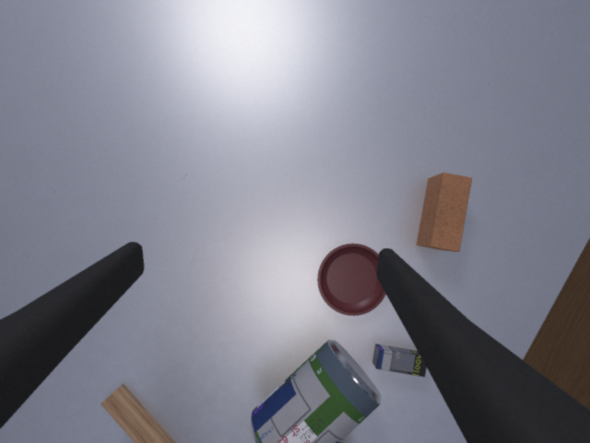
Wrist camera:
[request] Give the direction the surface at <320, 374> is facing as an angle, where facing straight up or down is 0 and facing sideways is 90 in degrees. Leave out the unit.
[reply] 50
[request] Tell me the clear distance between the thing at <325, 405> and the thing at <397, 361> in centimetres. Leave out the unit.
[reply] 1.2
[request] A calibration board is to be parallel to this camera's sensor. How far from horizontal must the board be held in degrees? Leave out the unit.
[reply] 2
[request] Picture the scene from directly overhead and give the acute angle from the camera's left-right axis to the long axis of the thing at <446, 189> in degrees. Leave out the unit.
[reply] 79
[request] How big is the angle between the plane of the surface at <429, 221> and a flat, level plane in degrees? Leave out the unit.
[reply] 90
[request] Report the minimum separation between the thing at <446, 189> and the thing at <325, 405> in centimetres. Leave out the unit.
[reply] 13.4
